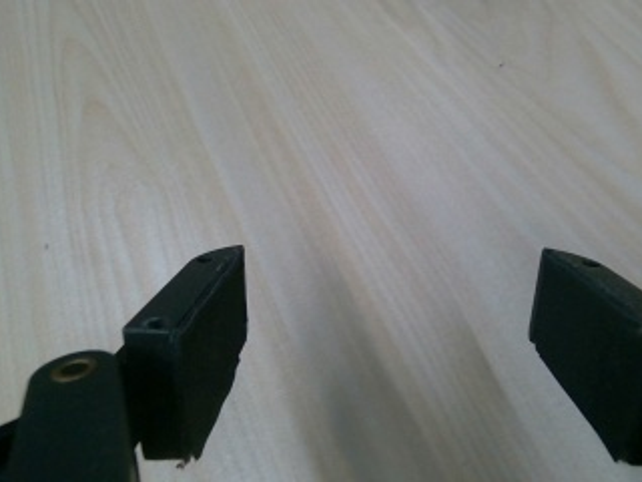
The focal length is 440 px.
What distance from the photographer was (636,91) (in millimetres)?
153

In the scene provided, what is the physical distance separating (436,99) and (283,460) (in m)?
0.135

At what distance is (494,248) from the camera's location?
0.454 ft

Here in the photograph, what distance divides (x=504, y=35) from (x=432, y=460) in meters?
0.160

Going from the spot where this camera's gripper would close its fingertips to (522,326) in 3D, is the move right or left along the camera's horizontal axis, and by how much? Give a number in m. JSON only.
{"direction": "right", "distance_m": 0.045}

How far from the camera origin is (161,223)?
16.1 centimetres

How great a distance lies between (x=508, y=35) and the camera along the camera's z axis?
0.171 m

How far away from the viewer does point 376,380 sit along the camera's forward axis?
0.421ft

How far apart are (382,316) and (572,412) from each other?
0.060 metres

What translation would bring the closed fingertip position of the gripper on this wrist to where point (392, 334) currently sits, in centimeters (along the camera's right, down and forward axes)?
(0.7, 2.0, 2.1)

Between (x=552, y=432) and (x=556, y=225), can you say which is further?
(x=556, y=225)

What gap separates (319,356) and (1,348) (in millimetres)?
109

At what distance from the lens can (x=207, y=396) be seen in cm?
7.8

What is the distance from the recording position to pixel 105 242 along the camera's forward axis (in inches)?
6.37

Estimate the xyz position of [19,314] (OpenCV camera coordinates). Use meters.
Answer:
(-0.104, 0.025, 0.155)

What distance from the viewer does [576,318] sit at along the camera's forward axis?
8.0 centimetres

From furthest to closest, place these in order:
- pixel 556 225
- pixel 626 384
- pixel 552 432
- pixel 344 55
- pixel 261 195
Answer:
pixel 344 55, pixel 261 195, pixel 556 225, pixel 552 432, pixel 626 384

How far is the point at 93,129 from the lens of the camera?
0.184 m

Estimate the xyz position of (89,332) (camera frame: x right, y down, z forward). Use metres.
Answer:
(-0.077, 0.030, 0.149)

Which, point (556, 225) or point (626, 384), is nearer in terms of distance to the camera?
point (626, 384)

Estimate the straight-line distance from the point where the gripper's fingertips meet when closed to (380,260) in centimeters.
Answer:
3.2

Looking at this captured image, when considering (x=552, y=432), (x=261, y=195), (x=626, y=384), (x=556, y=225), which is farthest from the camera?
(x=261, y=195)

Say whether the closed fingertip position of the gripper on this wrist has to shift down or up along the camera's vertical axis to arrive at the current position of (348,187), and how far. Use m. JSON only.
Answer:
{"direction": "up", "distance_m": 0.027}

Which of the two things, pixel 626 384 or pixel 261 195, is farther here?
pixel 261 195

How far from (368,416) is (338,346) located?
0.073 feet

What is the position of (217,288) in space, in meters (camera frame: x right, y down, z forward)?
(-0.019, 0.009, 0.083)

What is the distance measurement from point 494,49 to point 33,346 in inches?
7.88
